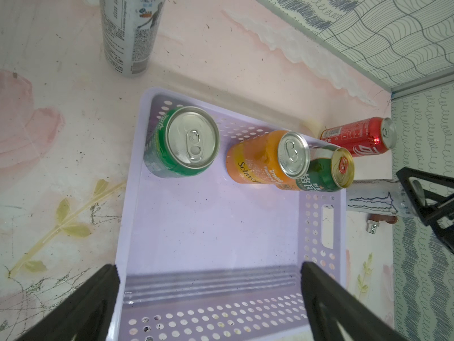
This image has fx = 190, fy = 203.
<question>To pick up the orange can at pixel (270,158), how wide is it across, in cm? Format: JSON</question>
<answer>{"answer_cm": 6.0}</answer>
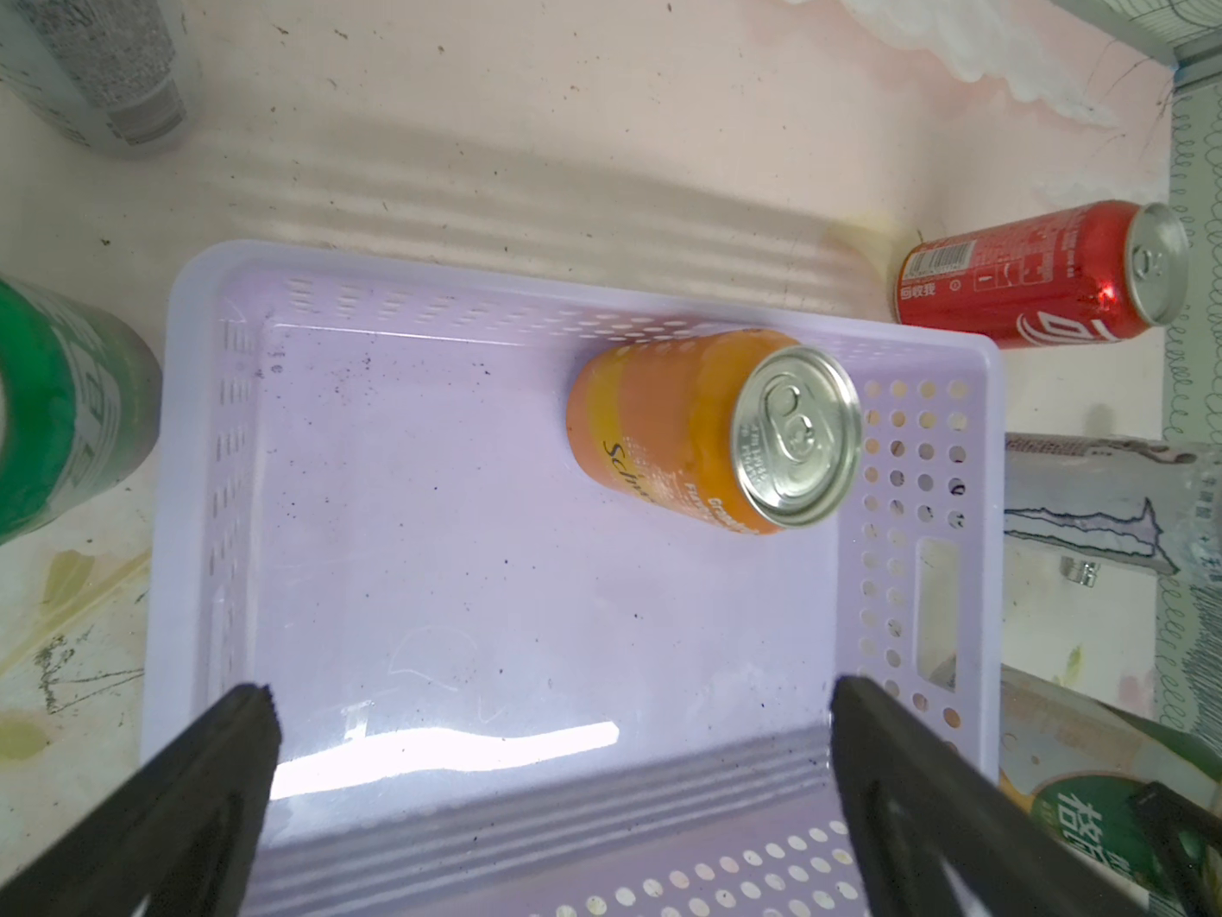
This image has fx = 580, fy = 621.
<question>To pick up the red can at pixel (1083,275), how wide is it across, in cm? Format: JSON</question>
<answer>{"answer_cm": 6.1}</answer>
